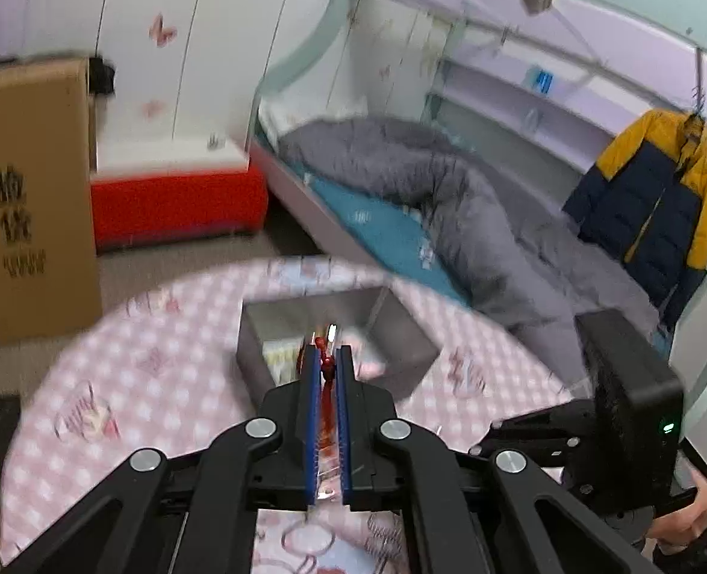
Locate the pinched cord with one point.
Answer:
(326, 405)

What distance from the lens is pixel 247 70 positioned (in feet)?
4.708

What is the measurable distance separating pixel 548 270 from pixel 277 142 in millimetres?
1172

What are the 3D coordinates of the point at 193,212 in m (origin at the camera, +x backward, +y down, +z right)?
(-1.381, -0.296, -0.641)

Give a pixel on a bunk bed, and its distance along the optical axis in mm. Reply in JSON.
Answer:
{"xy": [446, 218], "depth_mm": 1162}

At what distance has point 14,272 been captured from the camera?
72.8cm

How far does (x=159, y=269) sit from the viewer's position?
1338 mm

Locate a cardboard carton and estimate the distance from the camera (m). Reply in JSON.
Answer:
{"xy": [18, 194], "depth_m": 0.627}

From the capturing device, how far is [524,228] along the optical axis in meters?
1.277

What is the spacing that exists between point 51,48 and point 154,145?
657 millimetres

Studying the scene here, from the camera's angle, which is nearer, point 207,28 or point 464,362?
point 464,362

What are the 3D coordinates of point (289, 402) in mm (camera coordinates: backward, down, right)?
(-94, 31, -17)

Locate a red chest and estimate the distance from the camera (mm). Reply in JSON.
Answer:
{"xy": [175, 203], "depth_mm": 1301}

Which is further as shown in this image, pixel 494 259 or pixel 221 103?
pixel 221 103

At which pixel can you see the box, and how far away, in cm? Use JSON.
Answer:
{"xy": [404, 339], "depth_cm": 34.0}

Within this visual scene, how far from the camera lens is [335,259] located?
126.3 centimetres

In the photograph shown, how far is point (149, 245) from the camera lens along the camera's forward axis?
1411 millimetres

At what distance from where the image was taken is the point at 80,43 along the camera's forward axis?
2.982 ft

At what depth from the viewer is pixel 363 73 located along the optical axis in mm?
1772

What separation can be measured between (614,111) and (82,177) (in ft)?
7.029

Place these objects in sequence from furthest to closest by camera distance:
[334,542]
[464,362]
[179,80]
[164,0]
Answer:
[179,80]
[164,0]
[464,362]
[334,542]

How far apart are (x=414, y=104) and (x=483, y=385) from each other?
7.021 ft
